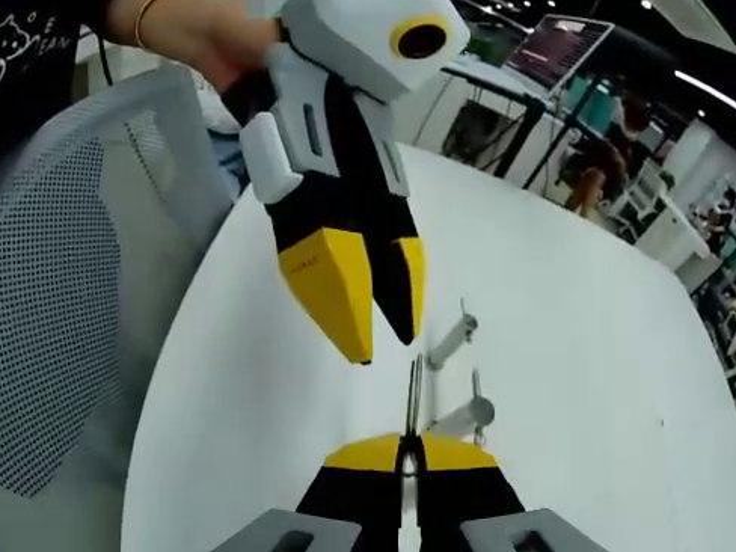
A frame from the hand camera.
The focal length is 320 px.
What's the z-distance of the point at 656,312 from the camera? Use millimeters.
That's 454 millimeters.
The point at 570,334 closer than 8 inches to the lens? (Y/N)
N
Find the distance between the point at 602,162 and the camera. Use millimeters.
I'd estimate 1653 millimeters.
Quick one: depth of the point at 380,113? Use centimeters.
I'd say 15.6 centimeters.
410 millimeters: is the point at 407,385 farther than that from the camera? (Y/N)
N
